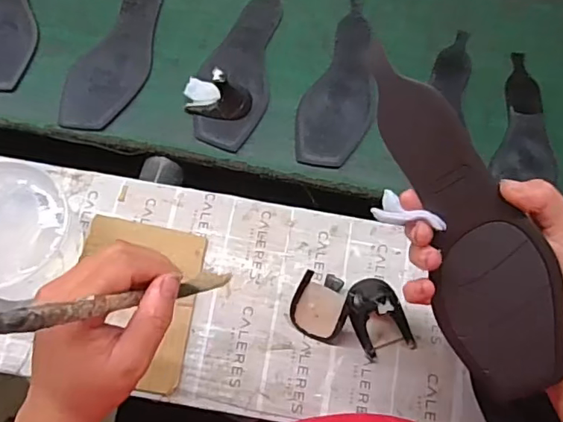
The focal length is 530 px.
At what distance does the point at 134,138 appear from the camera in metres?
0.571

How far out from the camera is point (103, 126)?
57.8 cm

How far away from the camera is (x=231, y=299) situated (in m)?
0.487

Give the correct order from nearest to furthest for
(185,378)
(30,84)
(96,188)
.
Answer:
(185,378)
(96,188)
(30,84)

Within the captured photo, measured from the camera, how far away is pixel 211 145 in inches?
22.42

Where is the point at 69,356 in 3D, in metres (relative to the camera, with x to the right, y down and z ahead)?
(-0.117, 0.081, 0.303)

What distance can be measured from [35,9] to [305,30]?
0.315 meters

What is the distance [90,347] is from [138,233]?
0.216 meters

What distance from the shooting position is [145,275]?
31.8 centimetres

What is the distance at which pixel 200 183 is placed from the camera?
58.9 centimetres

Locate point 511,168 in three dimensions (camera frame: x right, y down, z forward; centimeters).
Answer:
(25.7, -4.8, 57.5)

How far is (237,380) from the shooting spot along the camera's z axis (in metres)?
0.462

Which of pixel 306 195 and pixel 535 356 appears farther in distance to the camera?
pixel 306 195

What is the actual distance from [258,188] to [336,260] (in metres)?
0.137

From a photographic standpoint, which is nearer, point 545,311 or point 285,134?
point 545,311

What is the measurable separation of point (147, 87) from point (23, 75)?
0.449 ft

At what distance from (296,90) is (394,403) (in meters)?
0.347

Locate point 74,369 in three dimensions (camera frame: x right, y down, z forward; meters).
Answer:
(-0.115, 0.088, 0.305)

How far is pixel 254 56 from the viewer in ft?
2.011

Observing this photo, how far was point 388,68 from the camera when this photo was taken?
0.312 m

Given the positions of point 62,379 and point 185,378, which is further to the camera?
point 185,378

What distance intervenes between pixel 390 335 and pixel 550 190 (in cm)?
21.4

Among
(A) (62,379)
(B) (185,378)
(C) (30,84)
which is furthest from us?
(C) (30,84)
